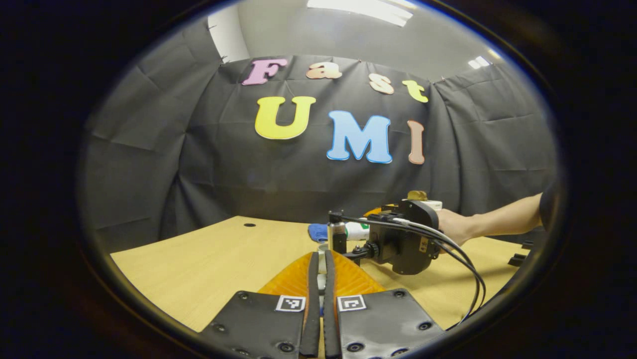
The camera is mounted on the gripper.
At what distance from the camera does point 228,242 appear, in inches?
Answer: 17.2
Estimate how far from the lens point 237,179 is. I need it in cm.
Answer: 78.2
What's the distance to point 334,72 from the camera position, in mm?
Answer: 878
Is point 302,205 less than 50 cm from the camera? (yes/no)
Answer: no
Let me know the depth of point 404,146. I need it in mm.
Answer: 862
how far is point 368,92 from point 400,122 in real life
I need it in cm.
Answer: 30.6
